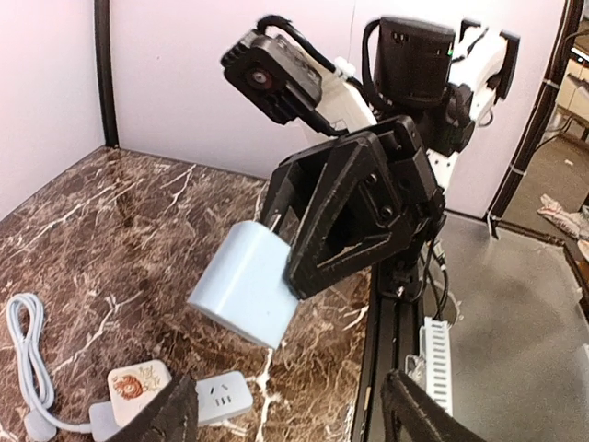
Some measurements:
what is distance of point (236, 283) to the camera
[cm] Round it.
12 centimetres from the camera.
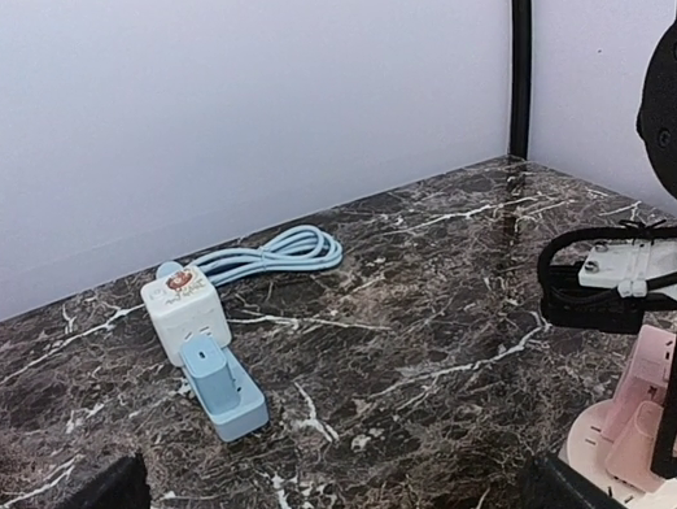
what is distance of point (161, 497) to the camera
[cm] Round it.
27 centimetres from the camera.
